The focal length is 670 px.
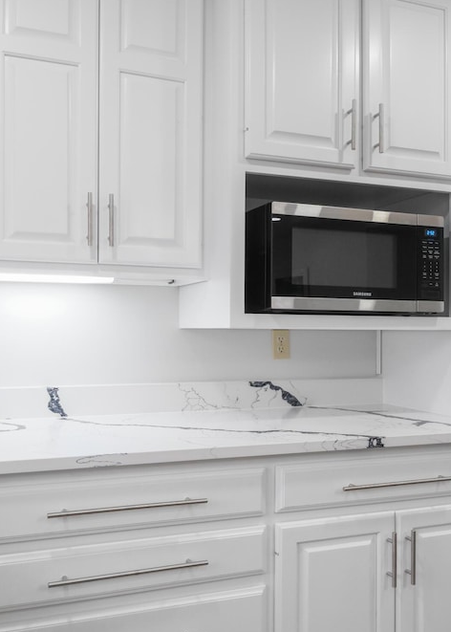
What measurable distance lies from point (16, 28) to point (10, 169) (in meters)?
0.40

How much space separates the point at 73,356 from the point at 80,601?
0.83m

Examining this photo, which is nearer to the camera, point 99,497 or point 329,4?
point 99,497

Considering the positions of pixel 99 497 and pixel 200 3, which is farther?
pixel 200 3

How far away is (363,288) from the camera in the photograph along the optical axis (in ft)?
6.83

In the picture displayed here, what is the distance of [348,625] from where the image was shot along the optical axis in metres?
1.86

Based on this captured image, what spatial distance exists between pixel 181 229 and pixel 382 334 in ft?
3.32

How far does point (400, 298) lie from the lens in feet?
6.97

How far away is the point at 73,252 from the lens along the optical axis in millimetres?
1900

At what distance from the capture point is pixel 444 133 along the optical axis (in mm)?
2201

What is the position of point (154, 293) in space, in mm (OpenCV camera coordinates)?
(-249, -81, 2325)

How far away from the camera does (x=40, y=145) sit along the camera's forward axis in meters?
1.87

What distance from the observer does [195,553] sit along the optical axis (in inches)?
67.2

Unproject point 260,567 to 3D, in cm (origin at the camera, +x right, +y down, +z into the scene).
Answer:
(9, 66, 177)

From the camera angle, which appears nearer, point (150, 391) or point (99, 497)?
point (99, 497)

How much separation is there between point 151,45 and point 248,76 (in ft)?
1.03

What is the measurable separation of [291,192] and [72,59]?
828 millimetres

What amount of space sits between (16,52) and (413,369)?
1.69m

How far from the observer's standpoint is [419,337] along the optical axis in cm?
243

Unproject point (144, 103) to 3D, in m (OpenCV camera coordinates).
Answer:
(-0.24, -0.64, 1.99)

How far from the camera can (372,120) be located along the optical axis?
2104 millimetres
